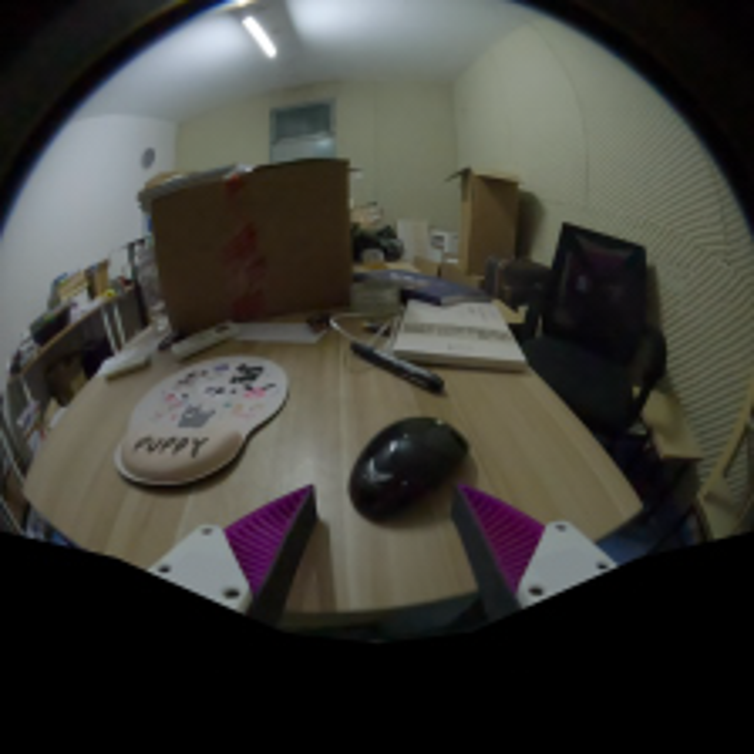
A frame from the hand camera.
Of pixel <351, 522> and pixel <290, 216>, pixel <290, 216> is higher.
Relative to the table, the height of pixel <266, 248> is 14.4 cm.
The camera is 18.5 cm above the table.
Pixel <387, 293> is 4.3 cm above the table.
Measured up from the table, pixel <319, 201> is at 22.5 cm.
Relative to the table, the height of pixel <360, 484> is 2.0 cm.
